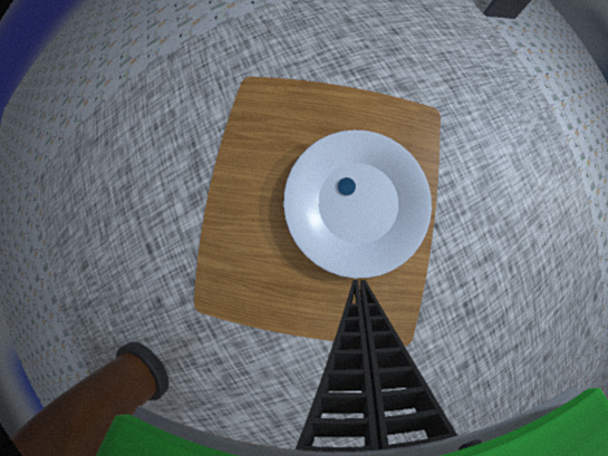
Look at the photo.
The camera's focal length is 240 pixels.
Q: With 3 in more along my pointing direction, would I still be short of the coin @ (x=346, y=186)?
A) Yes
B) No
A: A)
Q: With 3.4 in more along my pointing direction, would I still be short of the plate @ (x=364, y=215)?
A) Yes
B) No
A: A)
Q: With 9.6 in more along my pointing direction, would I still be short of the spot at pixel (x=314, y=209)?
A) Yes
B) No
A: B)
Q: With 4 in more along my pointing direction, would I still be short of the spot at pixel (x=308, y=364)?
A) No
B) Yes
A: A)
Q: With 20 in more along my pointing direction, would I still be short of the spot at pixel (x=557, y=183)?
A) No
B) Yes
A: A)
